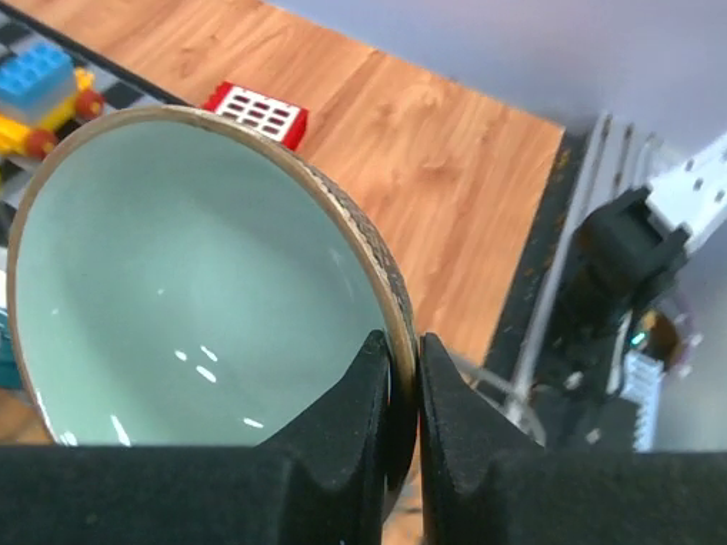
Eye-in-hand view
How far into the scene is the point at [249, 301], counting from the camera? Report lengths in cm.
19.0 centimeters
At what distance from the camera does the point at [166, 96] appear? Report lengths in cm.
64.7 centimeters
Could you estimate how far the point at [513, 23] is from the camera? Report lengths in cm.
73.2 centimeters
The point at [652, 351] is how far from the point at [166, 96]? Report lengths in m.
0.554 meters
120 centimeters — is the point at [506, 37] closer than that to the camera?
yep
